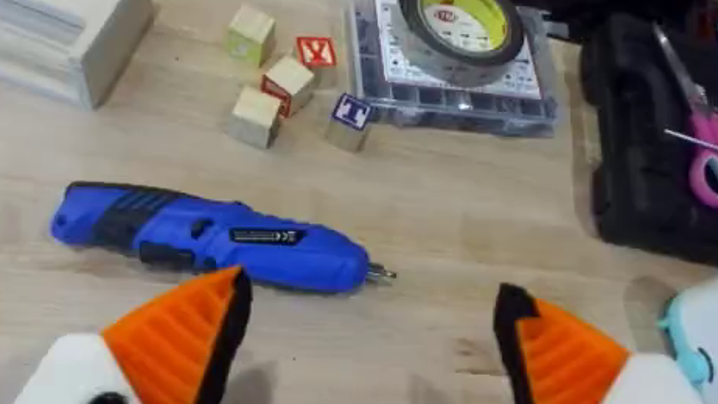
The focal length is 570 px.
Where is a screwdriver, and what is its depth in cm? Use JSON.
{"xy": [212, 238], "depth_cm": 36.6}
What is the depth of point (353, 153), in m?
0.468
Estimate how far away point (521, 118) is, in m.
0.491
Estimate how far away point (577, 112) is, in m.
0.559
